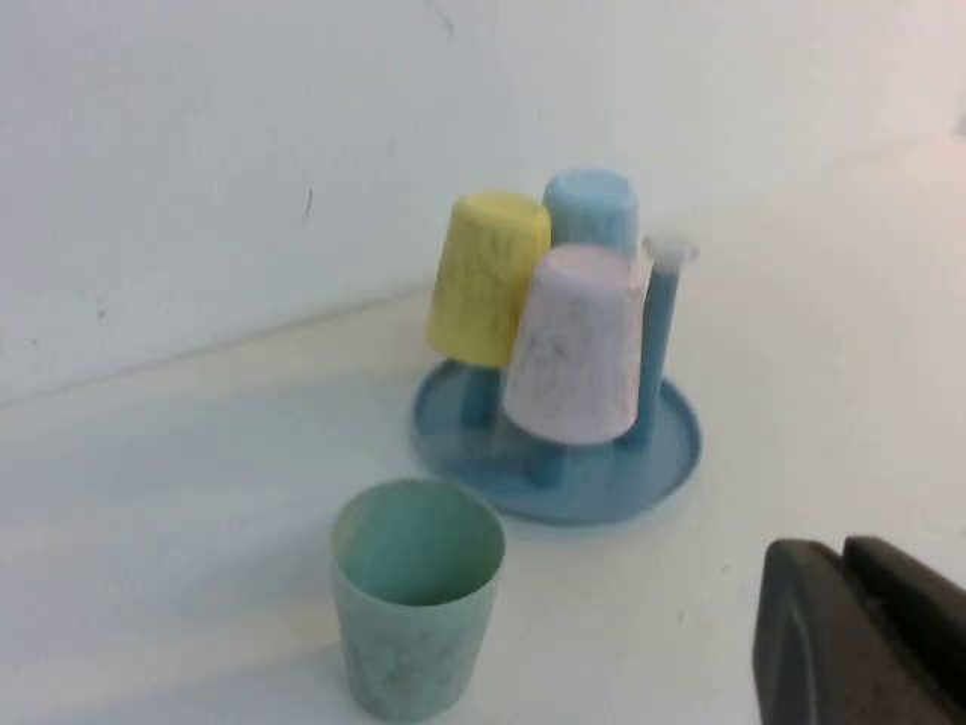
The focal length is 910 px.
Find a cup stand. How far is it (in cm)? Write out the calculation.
Location: (612, 482)
Endpoints: (412, 434), (698, 459)
Apparent size = √((698 − 412)² + (459 − 434)²) = 287 px
True size ≈ 17.4 cm
Depth = focal length × true size / apparent size = 910 × 17.4 / 287 = 55.2 cm
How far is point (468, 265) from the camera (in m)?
0.505
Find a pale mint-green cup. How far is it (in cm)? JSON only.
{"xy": [417, 544], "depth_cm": 42.5}
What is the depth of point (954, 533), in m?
0.512
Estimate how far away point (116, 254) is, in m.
0.563
